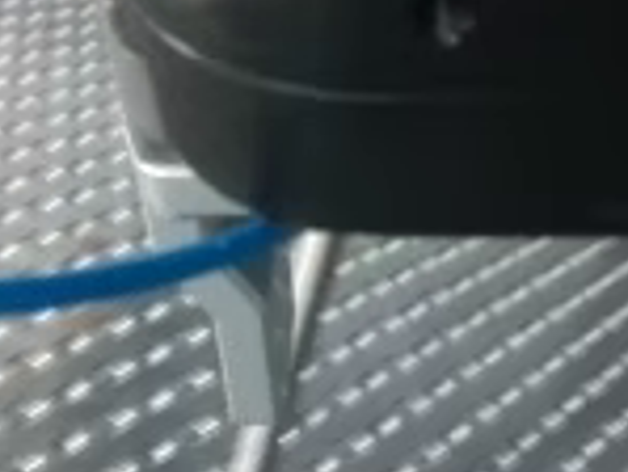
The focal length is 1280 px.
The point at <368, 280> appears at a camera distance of 39.6 cm.
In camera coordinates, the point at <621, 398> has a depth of 37.1 cm.
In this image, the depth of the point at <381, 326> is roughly 37.3 cm.
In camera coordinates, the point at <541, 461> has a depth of 33.2 cm.
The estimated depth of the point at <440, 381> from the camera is 35.5 cm.
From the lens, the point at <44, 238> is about 37.2 cm away.
